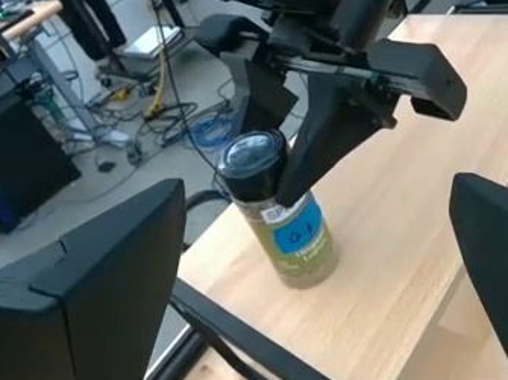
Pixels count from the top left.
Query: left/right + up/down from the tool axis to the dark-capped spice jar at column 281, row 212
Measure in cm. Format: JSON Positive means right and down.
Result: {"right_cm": -0.8, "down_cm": 9.9}
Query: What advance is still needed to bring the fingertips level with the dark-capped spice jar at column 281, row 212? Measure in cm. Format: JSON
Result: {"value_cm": 16.2}
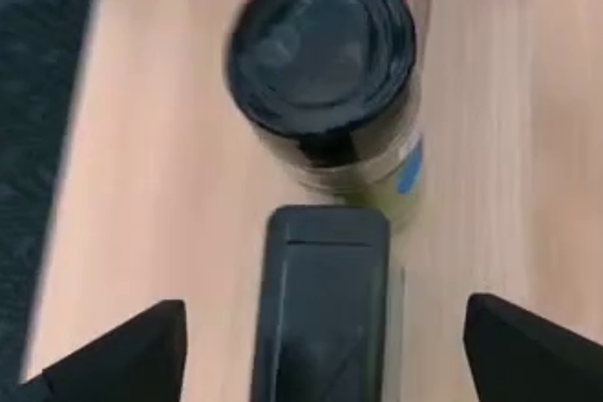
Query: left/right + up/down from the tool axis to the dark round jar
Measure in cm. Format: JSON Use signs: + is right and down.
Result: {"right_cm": -0.1, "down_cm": -4.4}
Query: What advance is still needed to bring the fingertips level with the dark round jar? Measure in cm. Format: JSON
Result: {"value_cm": 4.0}
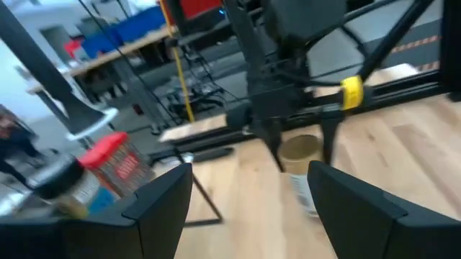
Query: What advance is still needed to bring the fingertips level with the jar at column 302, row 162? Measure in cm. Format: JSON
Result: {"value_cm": 16.5}
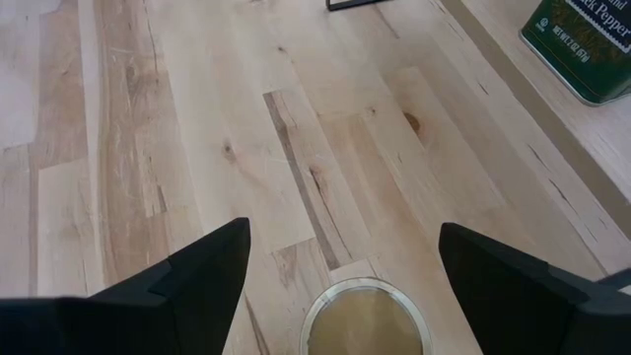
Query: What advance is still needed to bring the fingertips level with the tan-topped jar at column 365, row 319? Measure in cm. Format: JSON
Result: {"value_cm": 1.9}
